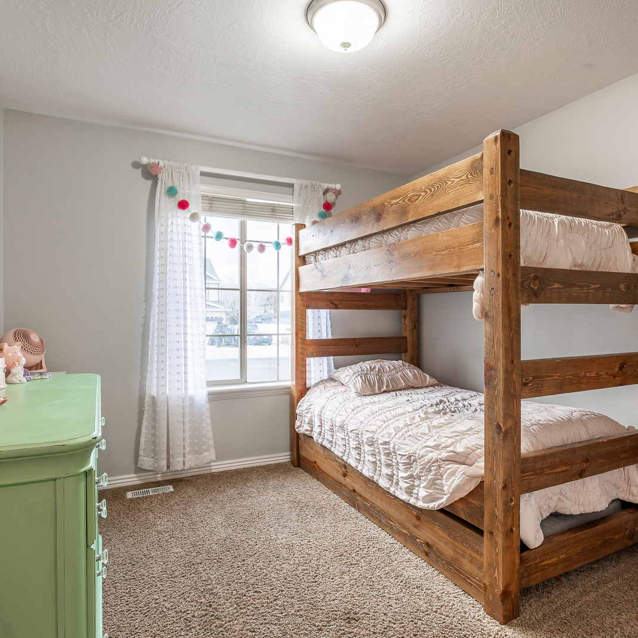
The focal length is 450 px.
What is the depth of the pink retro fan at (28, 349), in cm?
246.9
